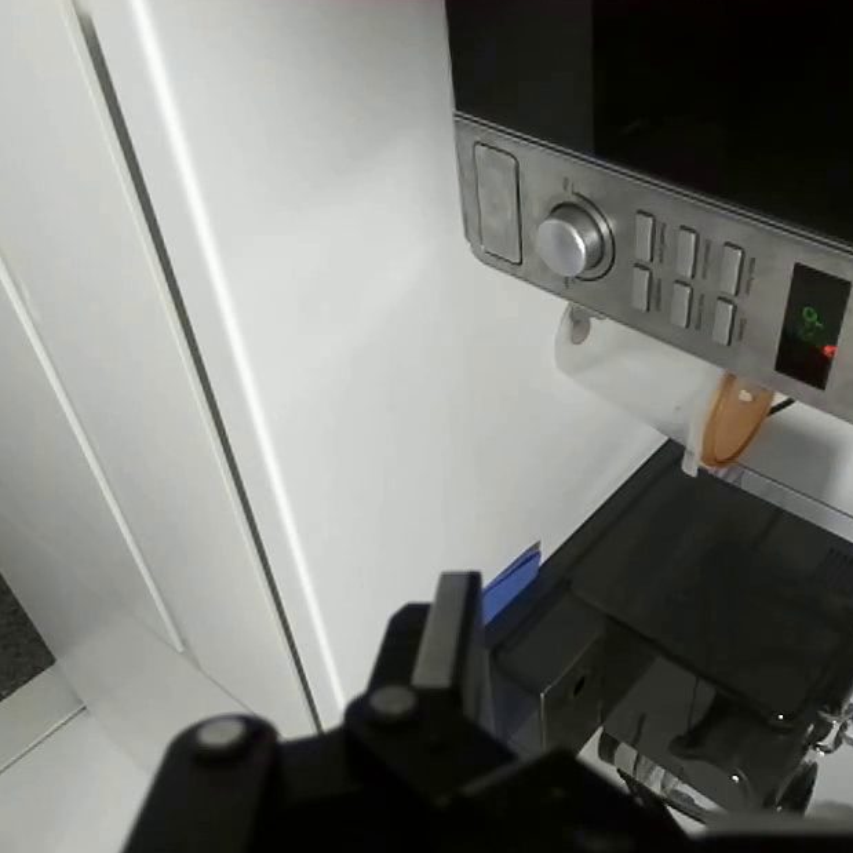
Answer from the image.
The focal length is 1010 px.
For the round knob at 571,236, the width is 1.2 inches.
The distance of the microwave at 773,170 from the round knob at 571,236 is about 4.2 inches.
Comparing how far the round knob at 571,236 and the microwave at 773,170 are from the camera, the nearer is the microwave.
